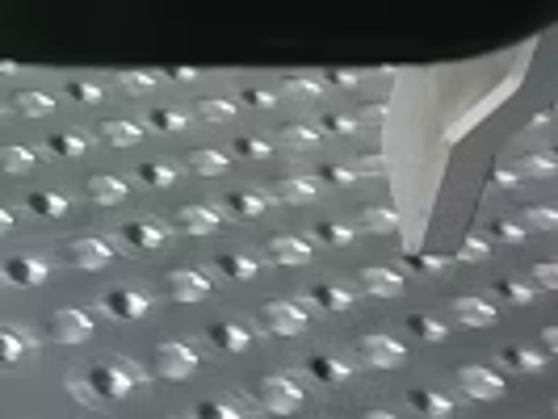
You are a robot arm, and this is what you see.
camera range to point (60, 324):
0.23 metres
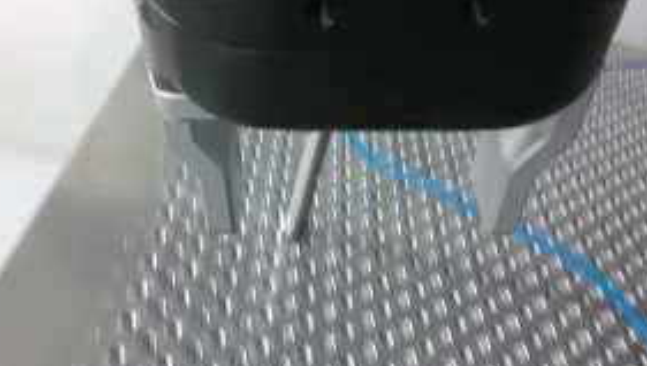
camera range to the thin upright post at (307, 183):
0.38 metres
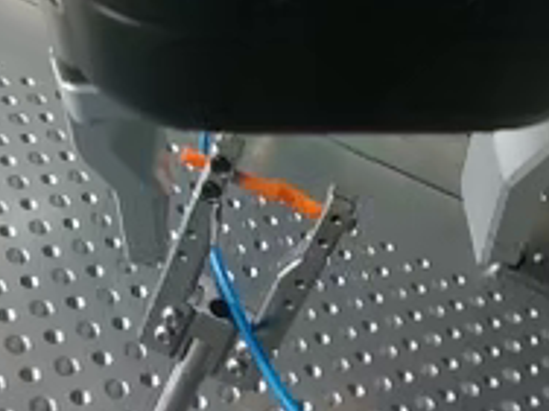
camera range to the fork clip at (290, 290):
0.19 metres
